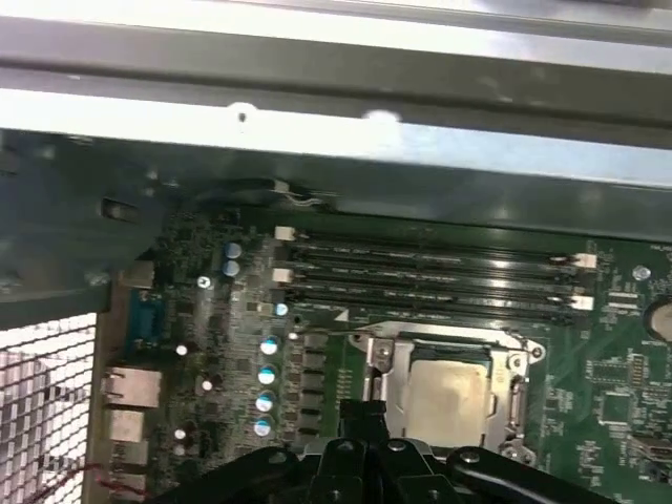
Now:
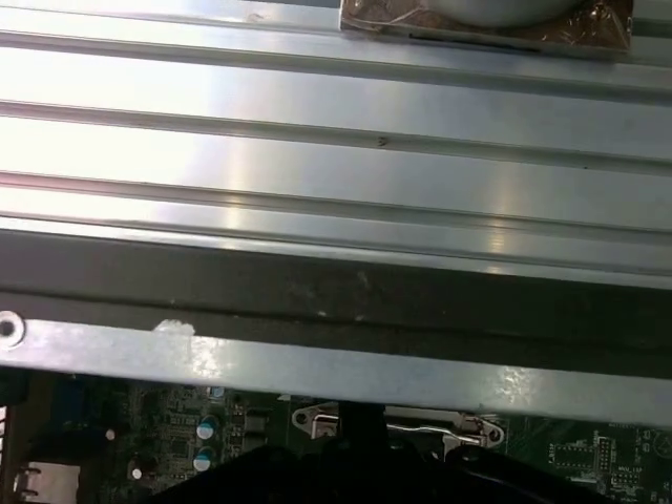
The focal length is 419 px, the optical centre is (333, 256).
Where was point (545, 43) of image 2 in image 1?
out of view
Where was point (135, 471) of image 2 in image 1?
[205, 383]
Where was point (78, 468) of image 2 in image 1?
[158, 375]
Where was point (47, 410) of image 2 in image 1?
[124, 325]
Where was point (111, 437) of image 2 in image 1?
[183, 352]
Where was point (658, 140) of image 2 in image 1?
out of view
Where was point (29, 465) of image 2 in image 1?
[114, 370]
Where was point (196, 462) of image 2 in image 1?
[262, 376]
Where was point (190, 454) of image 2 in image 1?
[253, 371]
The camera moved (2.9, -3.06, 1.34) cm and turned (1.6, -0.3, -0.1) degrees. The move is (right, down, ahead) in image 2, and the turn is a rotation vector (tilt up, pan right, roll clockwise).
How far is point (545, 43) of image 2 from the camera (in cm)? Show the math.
In image 1: out of view, so can't triangulate
Depth by eye ≈ 22.1 cm
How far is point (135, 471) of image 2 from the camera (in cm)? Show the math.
In image 1: (205, 383)
Lens distortion: small
With the camera's turn undone = (205, 383) rotated by (-1.6, 0.3, 0.1) degrees = (206, 395)
Disparity in y = 395 - 471 = -76 px
Pixels from centre = 395 - 256 = 139 px
Depth = (focal length · move down - pixels from centre · move ahead) / disparity = (419 · (-3.06) - 139 · 1.34) / (-76) = (-1282.14 - 186.26) / (-76) = -1468.4 / (-76) = 19.3 cm
